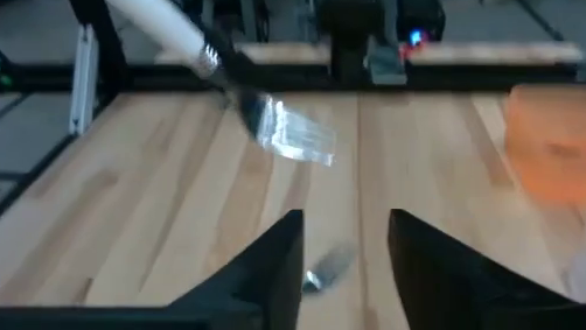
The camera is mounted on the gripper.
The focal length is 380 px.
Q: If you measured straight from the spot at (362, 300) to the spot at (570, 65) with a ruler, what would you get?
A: 50.2 cm.
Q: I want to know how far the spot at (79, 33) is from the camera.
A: 55.0 cm.
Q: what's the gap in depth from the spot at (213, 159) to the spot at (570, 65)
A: 7.1 cm.
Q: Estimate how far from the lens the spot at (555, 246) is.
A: 32.5 cm.
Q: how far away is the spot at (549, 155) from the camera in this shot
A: 33.6 cm.
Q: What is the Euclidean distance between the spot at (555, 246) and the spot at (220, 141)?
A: 38.6 cm.
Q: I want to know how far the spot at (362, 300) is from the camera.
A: 30.4 cm.
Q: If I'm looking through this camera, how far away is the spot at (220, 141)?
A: 49.7 cm.
